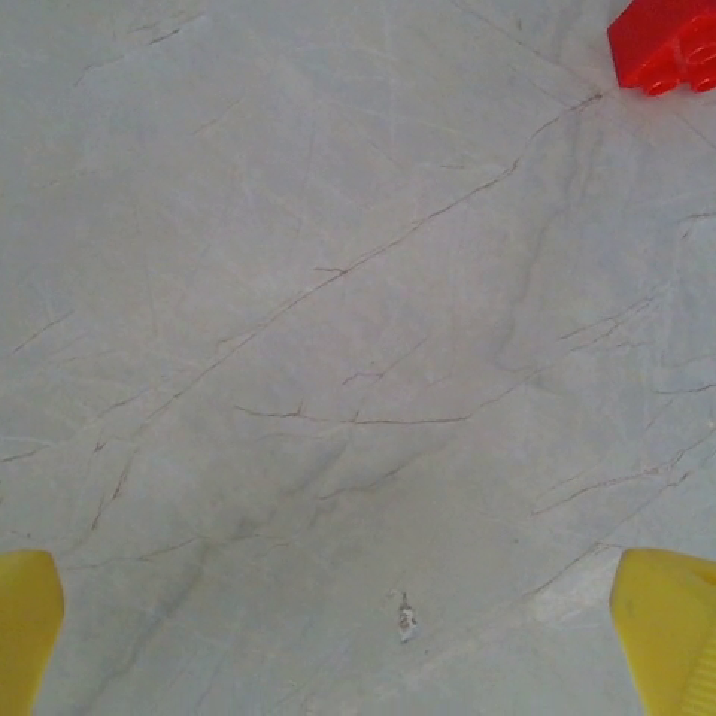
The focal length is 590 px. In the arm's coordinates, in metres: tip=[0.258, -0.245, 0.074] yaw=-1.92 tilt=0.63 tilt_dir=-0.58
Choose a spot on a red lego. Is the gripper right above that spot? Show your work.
Red lego: pixel (670, 44)
Spot straight below the gripper: (297, 534)
Error right in the image ≈ 0.097 m
Error up in the image ≈ 0.128 m
Image right, in the arm's axes = (cos(yaw), sin(yaw)) = (cos(-1.92), sin(-1.92)) = (-0.342, -0.940)
Image up, in the arm's axes = (-sin(yaw), cos(yaw)) = (0.940, -0.342)
Move = error right × image right + error up × image up = 0.097 × (-0.342, -0.940) + 0.128 × (0.940, -0.342) = (0.087, -0.135) m
New position = tip + move = (0.258, -0.245) + (0.087, -0.135) = (0.345, -0.380) m
Length of the move = √(0.087² + (-0.135)²) = 0.161 m
Lined up (within 0.02 m)? 0.161 ≥ 0.02, so no
